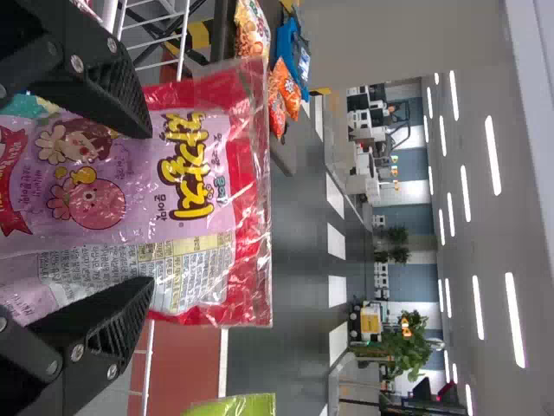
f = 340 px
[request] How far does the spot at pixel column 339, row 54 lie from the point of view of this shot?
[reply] ~194.0 cm
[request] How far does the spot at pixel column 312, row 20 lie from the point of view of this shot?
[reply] ~175.2 cm
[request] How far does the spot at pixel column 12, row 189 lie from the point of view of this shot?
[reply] ~15.8 cm
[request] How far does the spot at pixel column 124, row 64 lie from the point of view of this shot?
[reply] ~12.7 cm
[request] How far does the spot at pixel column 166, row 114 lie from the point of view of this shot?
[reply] ~19.0 cm
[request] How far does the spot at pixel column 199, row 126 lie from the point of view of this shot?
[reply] ~18.9 cm
